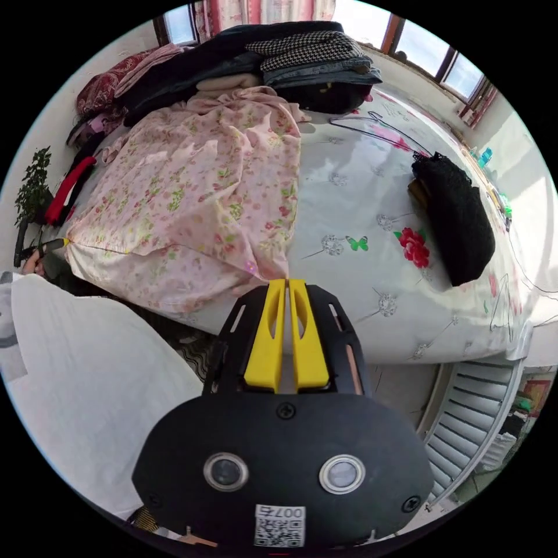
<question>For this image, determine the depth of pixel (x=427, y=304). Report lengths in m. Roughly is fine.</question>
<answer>0.21</answer>
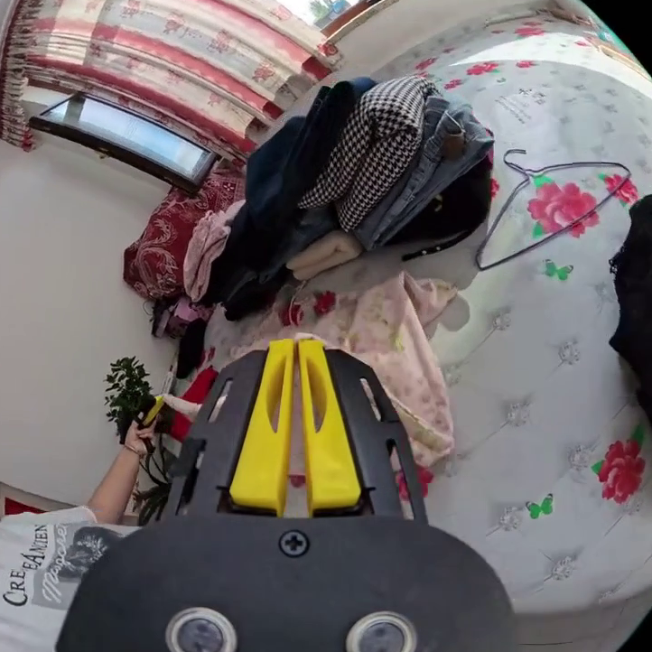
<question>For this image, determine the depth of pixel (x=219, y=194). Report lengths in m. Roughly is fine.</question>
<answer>1.51</answer>
